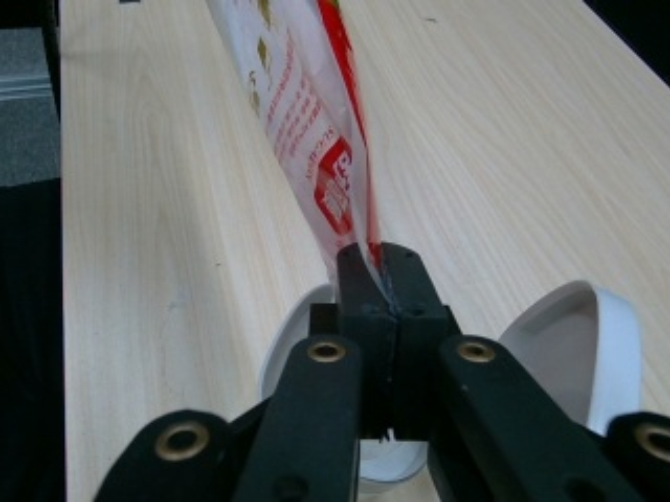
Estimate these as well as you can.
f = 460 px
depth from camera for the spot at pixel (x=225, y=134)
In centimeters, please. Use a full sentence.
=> Relative to the camera, the spot at pixel (x=225, y=134) sits at a depth of 38 cm.
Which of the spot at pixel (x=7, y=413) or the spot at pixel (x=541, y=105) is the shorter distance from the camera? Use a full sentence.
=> In the comparison between the spot at pixel (x=7, y=413) and the spot at pixel (x=541, y=105), the closer to the camera is the spot at pixel (x=7, y=413).
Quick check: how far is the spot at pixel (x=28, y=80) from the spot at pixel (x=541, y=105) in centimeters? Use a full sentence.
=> The distance separating the spot at pixel (x=28, y=80) and the spot at pixel (x=541, y=105) is roughly 136 cm.
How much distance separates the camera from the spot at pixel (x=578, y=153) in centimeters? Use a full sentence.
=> The camera sees the spot at pixel (x=578, y=153) at a depth of 42 cm.
